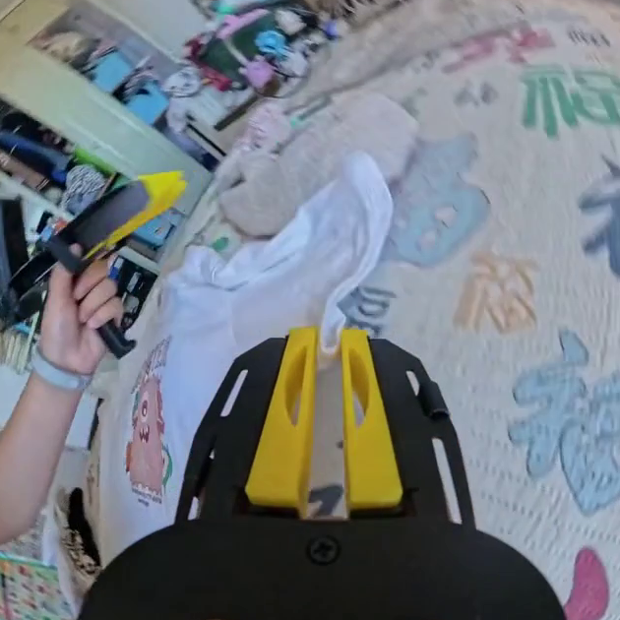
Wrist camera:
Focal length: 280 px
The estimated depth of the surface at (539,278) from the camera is 11.3cm.
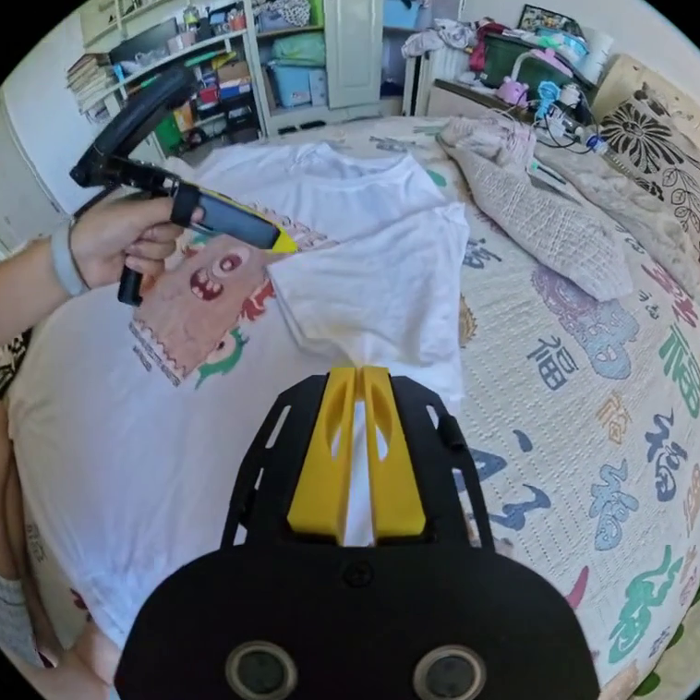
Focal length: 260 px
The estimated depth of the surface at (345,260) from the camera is 23.0cm.
